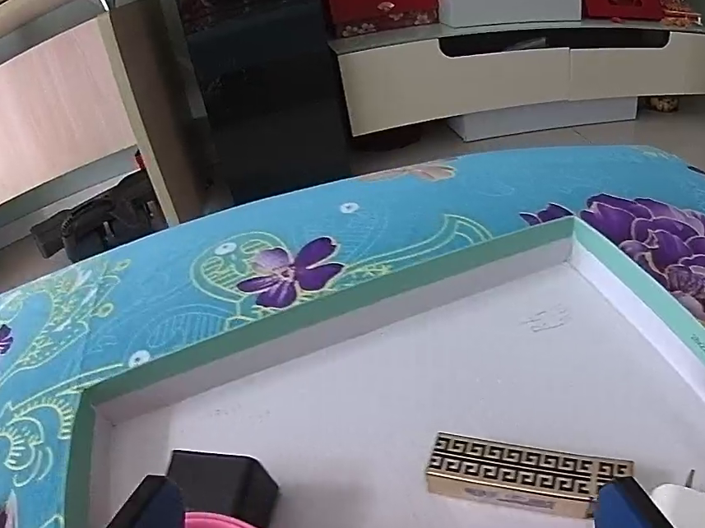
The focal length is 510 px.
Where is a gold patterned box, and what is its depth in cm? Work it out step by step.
Position in the image: (525, 473)
Edge pixels: (523, 508), (532, 447)
Size in the image = √((532 − 523)² + (508 − 447)²) = 62 px
True size ≈ 2.4 cm
Depth = focal length × true size ÷ size in the image = 510 × 2.4 ÷ 62 = 19.7 cm
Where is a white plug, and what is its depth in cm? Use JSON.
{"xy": [698, 518], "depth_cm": 14.1}
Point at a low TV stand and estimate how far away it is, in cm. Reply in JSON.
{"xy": [521, 62], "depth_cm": 118.0}
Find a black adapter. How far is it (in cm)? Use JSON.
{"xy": [224, 485], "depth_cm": 17.9}
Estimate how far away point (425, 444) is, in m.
0.215
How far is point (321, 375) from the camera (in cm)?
25.1
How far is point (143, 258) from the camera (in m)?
0.351
